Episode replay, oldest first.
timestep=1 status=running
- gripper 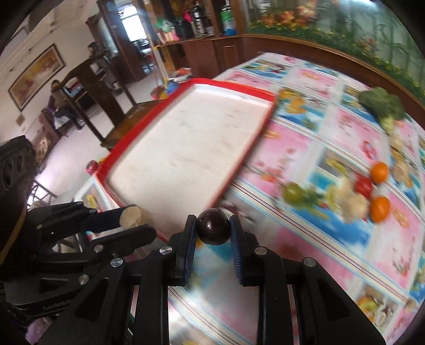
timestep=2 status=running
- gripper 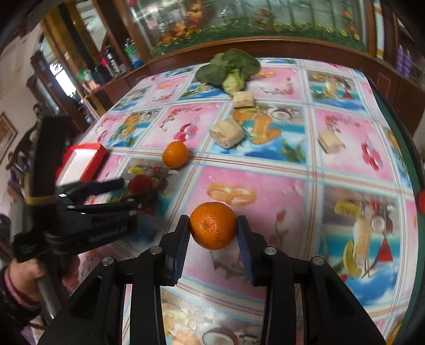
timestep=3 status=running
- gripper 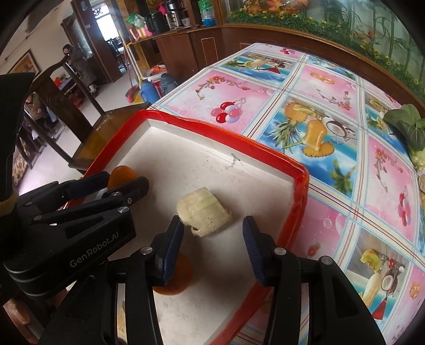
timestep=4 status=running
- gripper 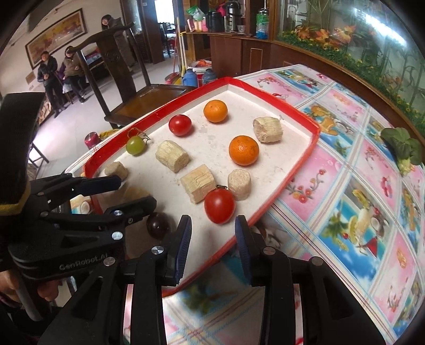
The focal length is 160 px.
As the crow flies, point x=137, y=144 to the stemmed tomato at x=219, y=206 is 139 millimeters.
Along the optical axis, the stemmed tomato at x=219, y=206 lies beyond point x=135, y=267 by 71 millimeters.
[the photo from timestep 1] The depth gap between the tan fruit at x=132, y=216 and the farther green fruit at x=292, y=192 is 54 millimeters.
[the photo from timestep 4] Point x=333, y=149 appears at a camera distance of 208 millimeters.
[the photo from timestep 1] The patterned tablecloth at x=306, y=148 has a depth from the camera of 211 millimeters.
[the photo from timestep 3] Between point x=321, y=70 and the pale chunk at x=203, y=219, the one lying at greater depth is point x=321, y=70.
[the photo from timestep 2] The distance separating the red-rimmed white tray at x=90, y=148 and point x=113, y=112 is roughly 186 millimeters.
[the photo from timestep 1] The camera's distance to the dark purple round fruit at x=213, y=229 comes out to 106 millimeters.
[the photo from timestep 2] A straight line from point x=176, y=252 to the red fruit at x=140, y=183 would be 132 millimeters long.
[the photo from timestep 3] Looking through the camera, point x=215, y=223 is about 104 millimeters away.
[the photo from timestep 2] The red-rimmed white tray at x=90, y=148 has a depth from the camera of 304 millimeters.
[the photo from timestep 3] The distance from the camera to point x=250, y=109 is 199 millimeters.
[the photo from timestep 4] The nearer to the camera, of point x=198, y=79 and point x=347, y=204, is point x=347, y=204.
